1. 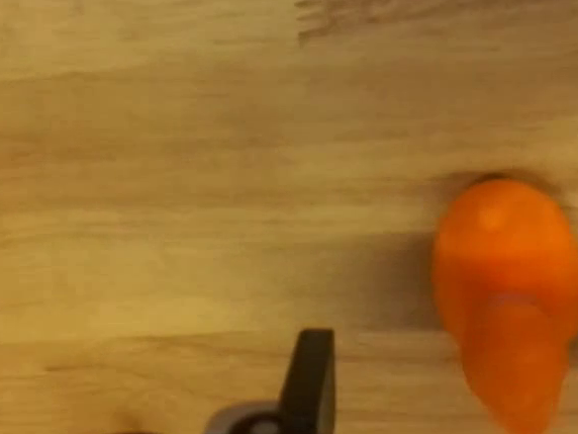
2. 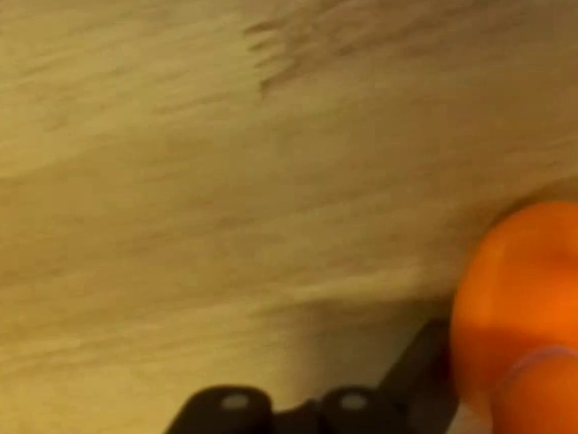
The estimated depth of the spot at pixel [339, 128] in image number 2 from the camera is 14.8 centimetres.
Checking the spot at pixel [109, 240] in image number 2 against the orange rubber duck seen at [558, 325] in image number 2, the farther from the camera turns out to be the spot at pixel [109, 240] in image number 2.
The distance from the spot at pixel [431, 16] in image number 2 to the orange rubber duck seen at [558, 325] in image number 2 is 6.2 centimetres.
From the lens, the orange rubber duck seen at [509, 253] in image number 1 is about 16.6 centimetres away.
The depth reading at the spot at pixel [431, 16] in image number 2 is 13.9 centimetres.
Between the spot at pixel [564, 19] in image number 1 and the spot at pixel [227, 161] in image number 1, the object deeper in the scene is the spot at pixel [227, 161] in image number 1.
